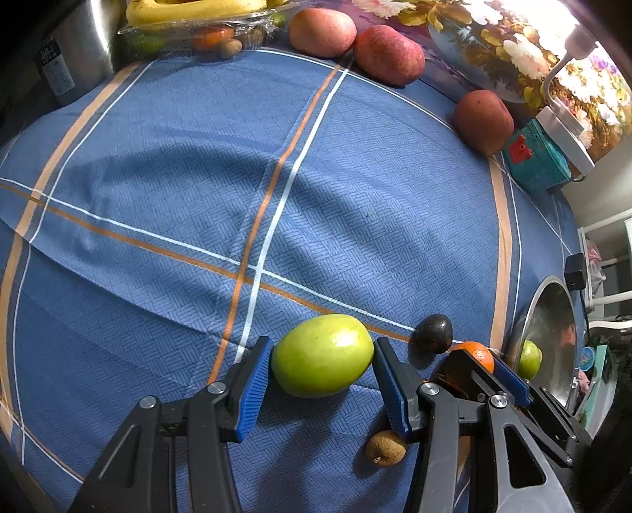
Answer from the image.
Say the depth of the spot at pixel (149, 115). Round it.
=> Around 13 centimeters
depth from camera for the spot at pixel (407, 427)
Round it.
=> Around 6 centimeters
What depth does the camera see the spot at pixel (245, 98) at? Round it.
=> Around 15 centimeters
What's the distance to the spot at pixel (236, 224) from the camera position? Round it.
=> Around 13 centimeters
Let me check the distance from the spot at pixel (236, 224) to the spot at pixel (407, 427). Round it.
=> Around 13 centimeters
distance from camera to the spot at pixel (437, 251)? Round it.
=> Around 16 centimeters
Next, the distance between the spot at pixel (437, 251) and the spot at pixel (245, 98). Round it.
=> Around 19 centimeters
